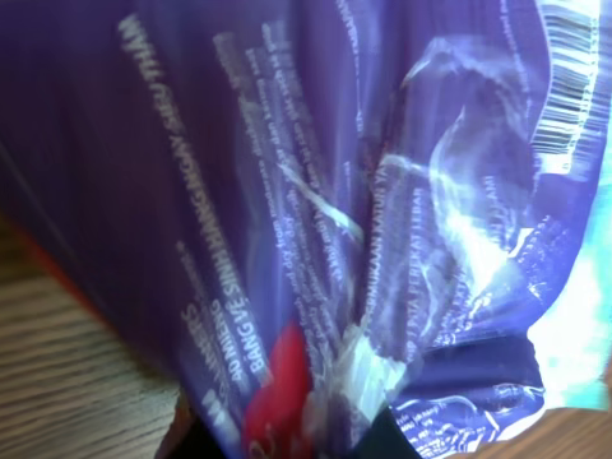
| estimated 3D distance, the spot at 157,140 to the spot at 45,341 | 0.060 metres |
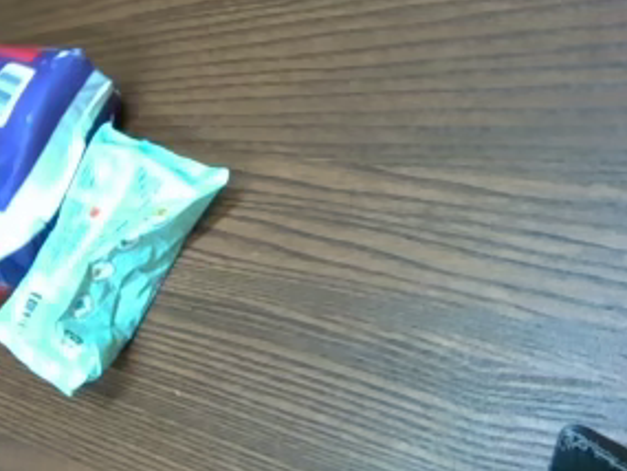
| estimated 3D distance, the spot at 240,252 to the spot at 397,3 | 0.138 metres |
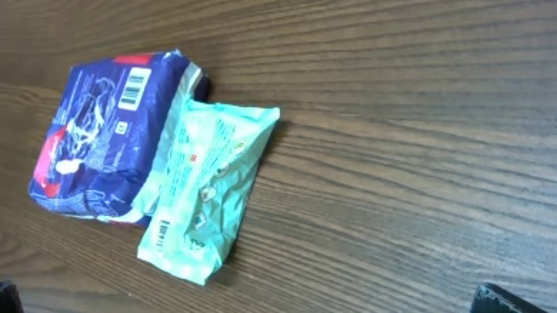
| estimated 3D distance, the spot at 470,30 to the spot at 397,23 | 0.045 metres |
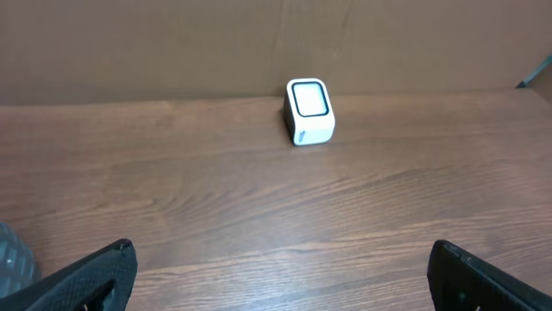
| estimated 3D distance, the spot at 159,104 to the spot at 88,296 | 0.615 metres |
